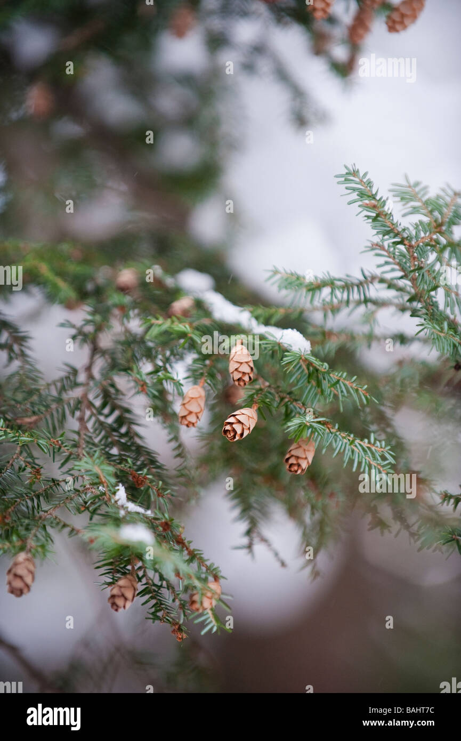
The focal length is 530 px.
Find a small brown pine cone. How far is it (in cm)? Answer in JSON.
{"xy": [241, 365], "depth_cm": 22.5}
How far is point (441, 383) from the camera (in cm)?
32.9
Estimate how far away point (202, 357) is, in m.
0.27
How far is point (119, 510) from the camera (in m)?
0.22
